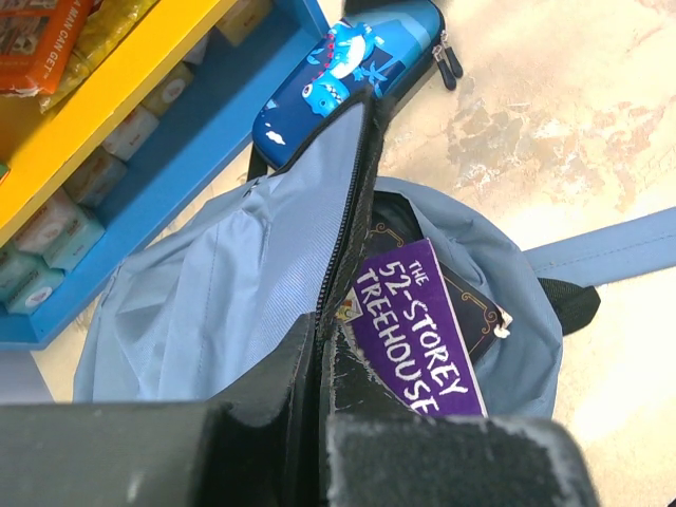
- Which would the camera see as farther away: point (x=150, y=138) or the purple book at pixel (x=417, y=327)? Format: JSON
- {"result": "point (x=150, y=138)"}
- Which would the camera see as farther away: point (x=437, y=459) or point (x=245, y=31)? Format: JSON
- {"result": "point (x=245, y=31)"}
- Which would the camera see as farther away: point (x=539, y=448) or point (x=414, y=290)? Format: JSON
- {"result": "point (x=414, y=290)"}
